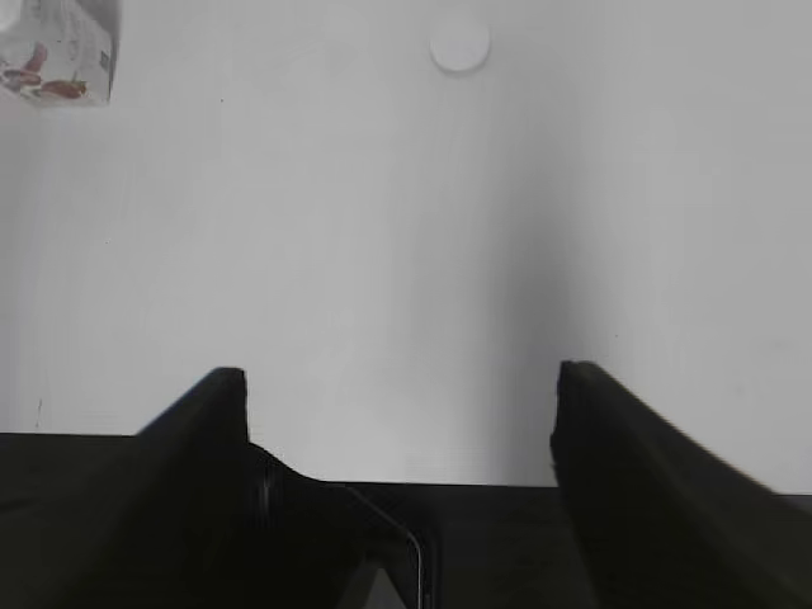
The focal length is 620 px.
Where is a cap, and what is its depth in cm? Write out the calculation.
Pixel: (461, 46)
Endpoints: (429, 42), (490, 42)
Size in pixels = 490 − 429 = 61 px
True size ≈ 3.9 cm
Depth = focal length × true size ÷ size in pixels = 620 × 3.9 ÷ 61 = 39.6 cm
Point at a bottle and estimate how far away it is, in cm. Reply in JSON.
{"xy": [57, 52], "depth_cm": 37.1}
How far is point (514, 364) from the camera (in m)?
0.383
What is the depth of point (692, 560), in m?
0.070
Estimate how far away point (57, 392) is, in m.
0.402
